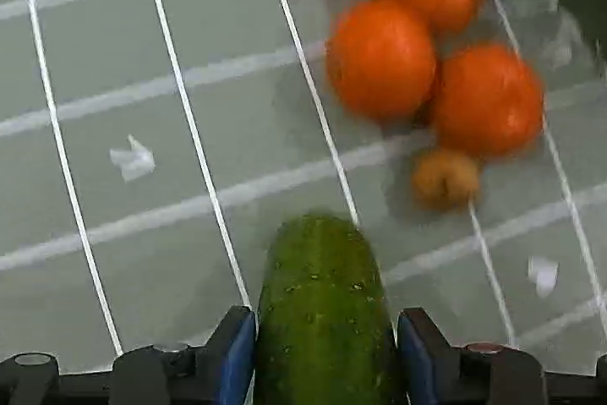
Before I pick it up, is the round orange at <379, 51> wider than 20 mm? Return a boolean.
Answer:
True
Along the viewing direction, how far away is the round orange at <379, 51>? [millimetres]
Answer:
217 mm
